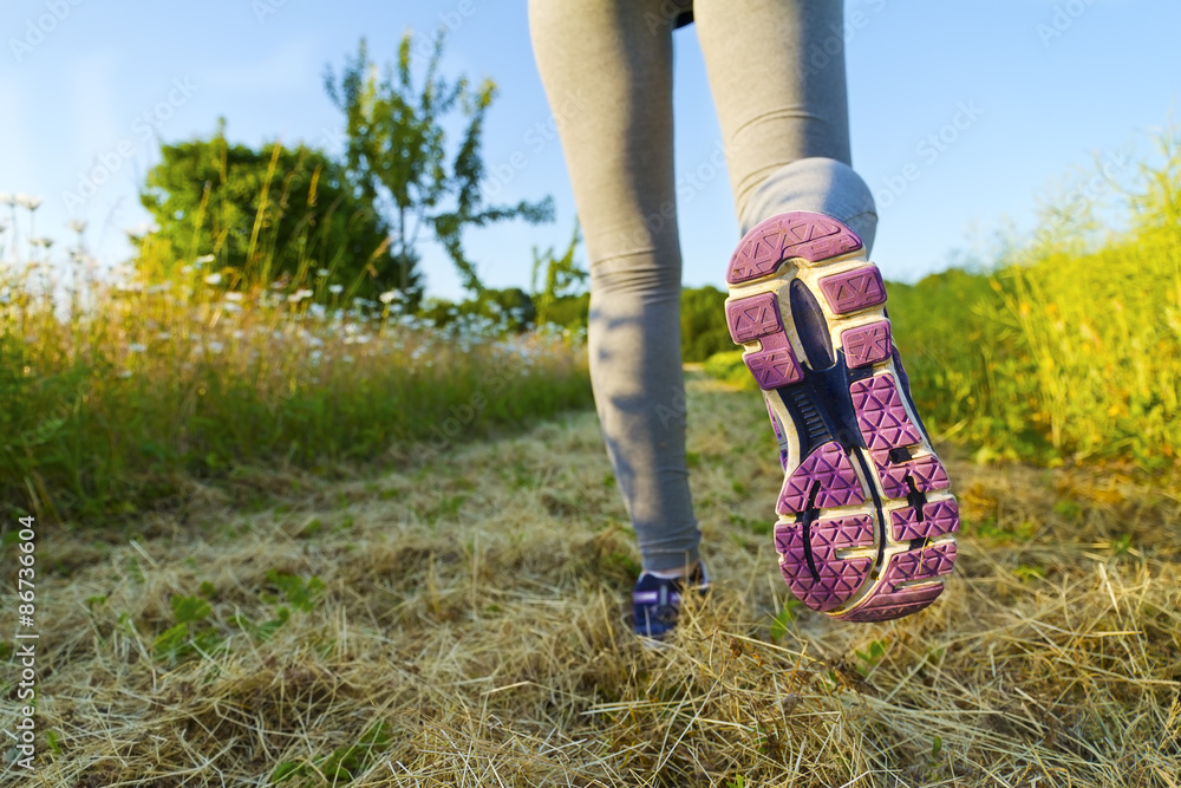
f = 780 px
width of the dark purple shoe at pixel (x=840, y=424) in scene (millimetres) = 83
object length the dark purple shoe at pixel (x=840, y=424) (millimetres) = 255
